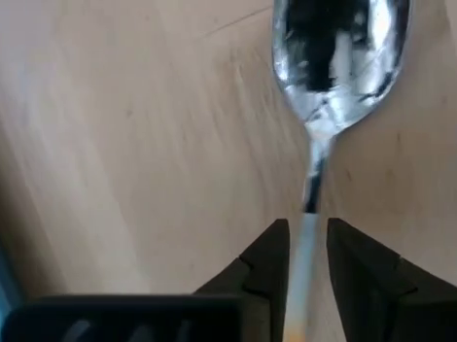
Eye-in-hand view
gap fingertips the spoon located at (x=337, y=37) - 6.2 cm.
